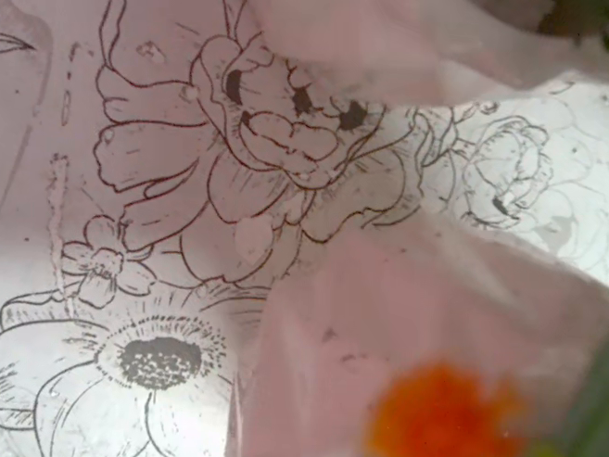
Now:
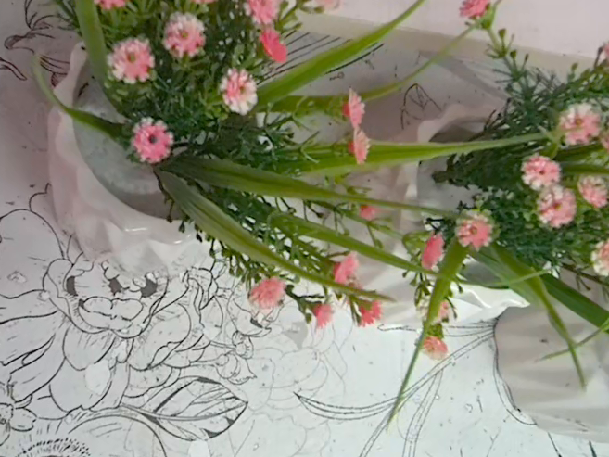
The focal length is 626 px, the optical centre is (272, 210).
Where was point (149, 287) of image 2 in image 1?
[354, 115]
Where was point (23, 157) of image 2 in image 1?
out of view
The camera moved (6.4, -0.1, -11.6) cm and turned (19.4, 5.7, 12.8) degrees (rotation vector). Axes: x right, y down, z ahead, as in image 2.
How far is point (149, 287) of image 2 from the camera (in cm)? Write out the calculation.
Same point in image 1: (354, 115)
Lens distortion: small
Without the rotation = (354, 115) rotated by (-19.4, -5.7, -12.8) degrees = (292, 319)
Parallax in x = 292 − 149 = 143 px
Pixels from centre = 292 − 272 = 20 px
Depth = (focal length × move right − pixels from centre × move ahead) / parallax = (626 × 6.4 − 20 × (-11.6)) / 143 = (4006.4 − (-232)) / 143 = 4238.4 / 143 = 29.6 cm
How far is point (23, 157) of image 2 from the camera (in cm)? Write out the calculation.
Same point in image 1: out of view, so can't triangulate
Depth ≈ 29.3 cm
